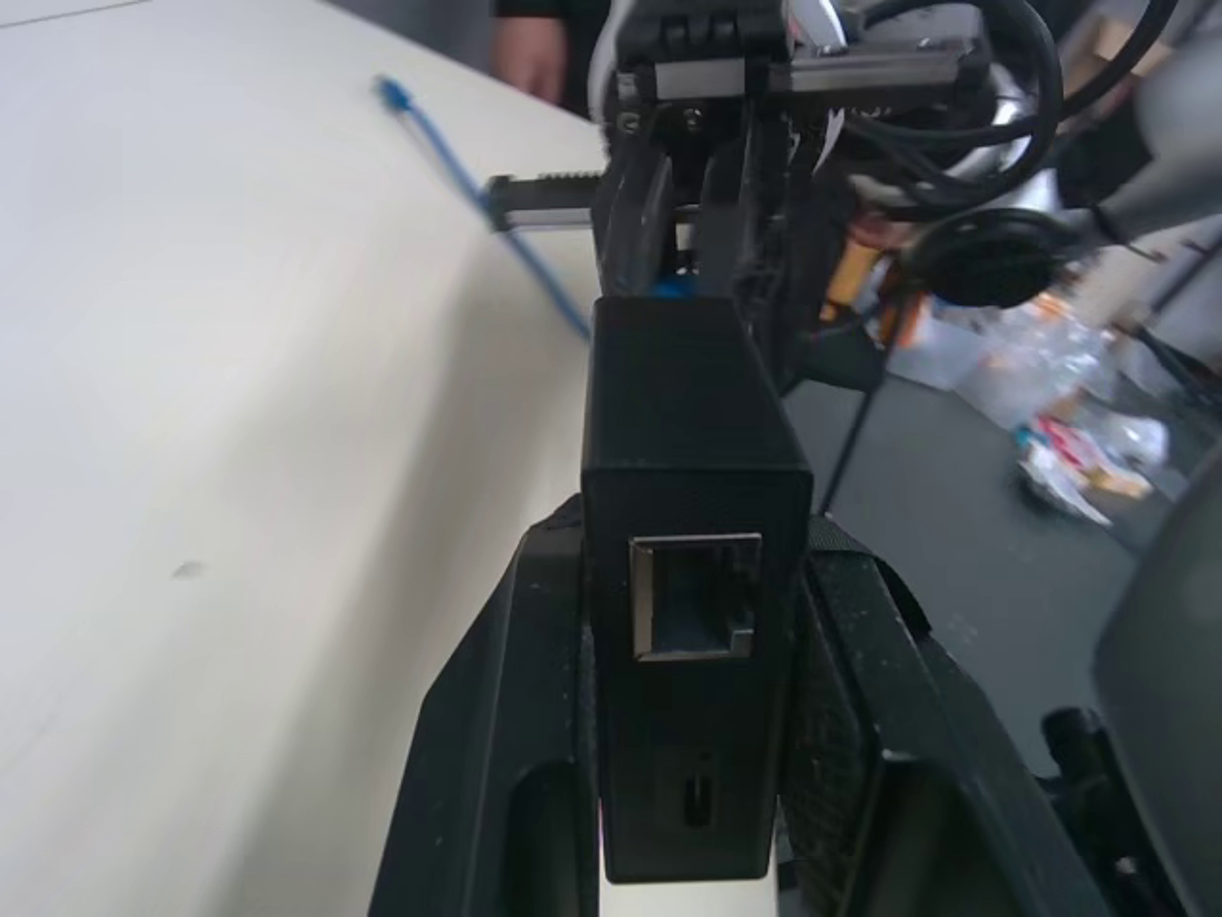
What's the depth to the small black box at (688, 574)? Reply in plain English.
By my estimate, the small black box at (688, 574) is 7.1 centimeters from the camera.
